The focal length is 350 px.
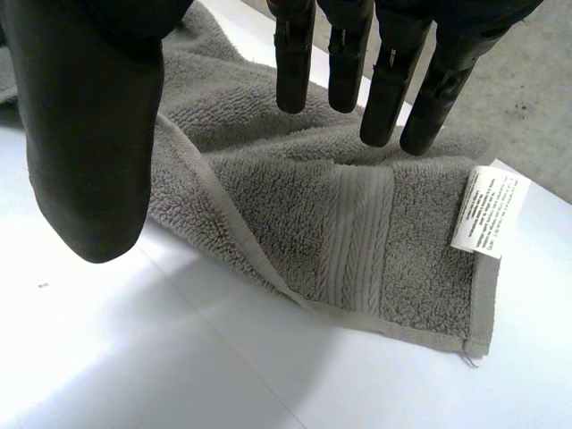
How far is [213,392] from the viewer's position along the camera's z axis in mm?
134

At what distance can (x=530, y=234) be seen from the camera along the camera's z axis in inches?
14.84

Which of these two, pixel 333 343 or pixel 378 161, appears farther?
pixel 378 161

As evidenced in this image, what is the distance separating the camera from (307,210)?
0.200 meters

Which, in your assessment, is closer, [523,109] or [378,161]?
[378,161]

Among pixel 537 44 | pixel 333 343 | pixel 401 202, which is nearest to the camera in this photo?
pixel 333 343

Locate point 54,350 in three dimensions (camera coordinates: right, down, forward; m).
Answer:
(-0.082, 0.050, 0.125)

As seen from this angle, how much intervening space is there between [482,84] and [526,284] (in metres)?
0.351

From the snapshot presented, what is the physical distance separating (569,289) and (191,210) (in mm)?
345

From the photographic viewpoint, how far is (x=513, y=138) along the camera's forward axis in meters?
0.521

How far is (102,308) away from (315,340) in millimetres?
96

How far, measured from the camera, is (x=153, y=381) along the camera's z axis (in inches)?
5.10

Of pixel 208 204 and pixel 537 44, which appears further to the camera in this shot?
pixel 537 44

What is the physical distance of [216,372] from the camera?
14.1cm

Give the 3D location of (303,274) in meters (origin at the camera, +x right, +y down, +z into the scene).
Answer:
(0.011, 0.034, 0.190)

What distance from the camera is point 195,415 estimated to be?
12.6cm

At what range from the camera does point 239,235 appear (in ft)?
0.587

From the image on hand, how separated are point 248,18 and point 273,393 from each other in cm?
67.2

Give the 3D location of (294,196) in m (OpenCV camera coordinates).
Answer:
(0.007, -0.009, 0.201)

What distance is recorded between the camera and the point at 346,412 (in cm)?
14.9

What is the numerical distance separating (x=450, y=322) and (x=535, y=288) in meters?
0.157

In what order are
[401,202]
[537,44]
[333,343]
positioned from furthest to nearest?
[537,44] > [401,202] > [333,343]
